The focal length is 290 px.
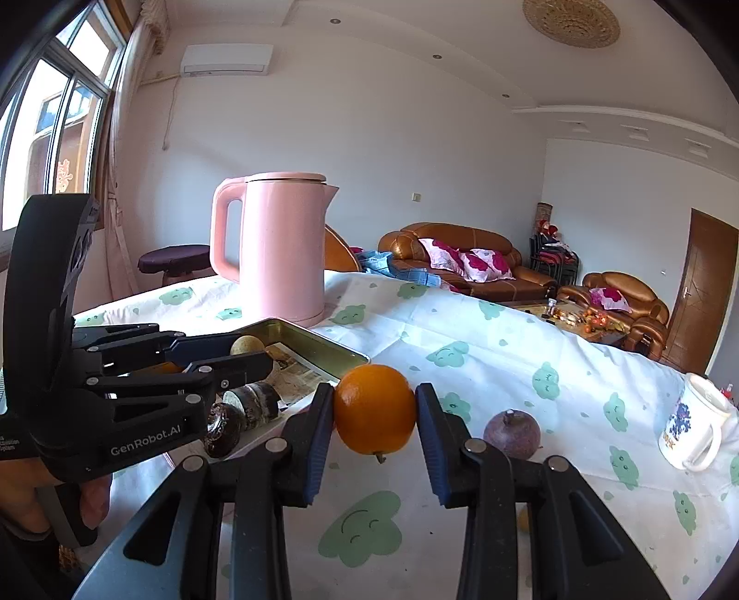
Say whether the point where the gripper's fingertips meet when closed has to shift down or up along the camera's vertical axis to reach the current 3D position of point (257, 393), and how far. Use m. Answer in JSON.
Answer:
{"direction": "down", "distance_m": 0.026}

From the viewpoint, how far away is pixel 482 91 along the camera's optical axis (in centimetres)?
262.0

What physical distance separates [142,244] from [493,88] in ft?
13.941

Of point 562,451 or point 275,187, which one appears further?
point 275,187

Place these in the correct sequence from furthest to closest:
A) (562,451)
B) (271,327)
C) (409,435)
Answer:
1. (271,327)
2. (562,451)
3. (409,435)

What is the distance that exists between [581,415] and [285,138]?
2647 millimetres

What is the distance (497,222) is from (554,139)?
2101 millimetres

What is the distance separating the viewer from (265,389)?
222mm

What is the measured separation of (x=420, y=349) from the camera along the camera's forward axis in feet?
1.313

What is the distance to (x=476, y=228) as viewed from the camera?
316.2 centimetres

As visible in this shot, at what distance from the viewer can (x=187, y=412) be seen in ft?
0.300

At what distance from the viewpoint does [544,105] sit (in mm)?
2484

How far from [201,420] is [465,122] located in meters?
3.783

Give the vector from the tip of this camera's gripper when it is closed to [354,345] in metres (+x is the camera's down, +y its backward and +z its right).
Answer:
(0.001, -0.253, -0.026)

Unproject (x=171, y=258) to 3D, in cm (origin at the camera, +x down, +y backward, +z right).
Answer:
(-40.6, -154.3, -136.8)

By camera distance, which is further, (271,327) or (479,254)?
(479,254)

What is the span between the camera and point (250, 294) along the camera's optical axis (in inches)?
15.90

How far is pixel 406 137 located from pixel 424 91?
2.263ft

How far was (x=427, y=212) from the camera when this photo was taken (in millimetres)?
2959

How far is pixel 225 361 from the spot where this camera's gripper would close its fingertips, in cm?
8.2

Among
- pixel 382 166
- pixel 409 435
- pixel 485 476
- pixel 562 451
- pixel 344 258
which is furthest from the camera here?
pixel 382 166

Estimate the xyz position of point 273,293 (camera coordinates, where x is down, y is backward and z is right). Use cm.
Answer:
(-3.5, -39.1, -14.4)

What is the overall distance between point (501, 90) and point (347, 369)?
13.265 feet

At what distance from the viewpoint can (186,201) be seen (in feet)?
6.041

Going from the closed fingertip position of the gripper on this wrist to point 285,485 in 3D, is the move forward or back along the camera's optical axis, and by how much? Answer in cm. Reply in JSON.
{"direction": "back", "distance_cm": 6.3}

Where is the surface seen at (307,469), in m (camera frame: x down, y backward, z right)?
(0.044, -0.072, -0.019)

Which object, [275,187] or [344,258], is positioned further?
[344,258]
